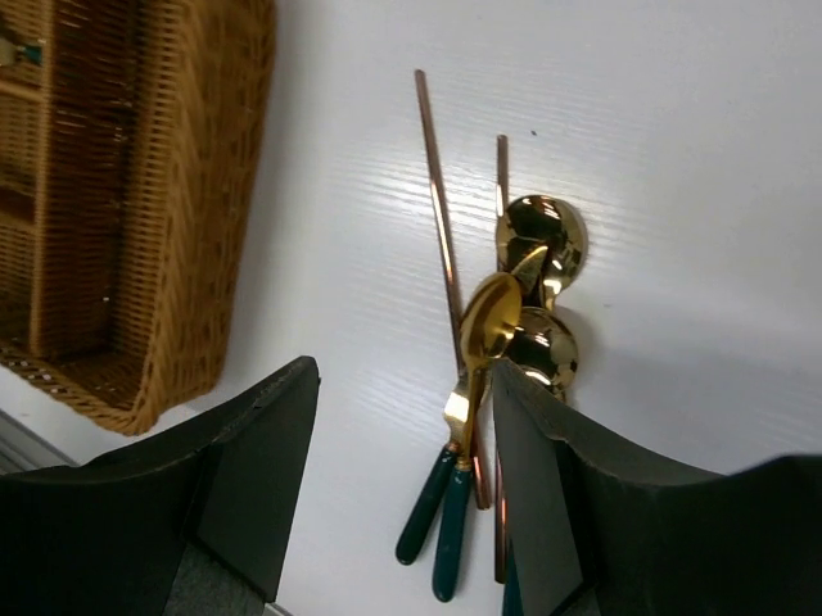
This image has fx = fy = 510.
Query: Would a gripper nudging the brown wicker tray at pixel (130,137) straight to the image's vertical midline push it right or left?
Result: Right
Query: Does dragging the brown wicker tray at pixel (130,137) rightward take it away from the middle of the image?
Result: No
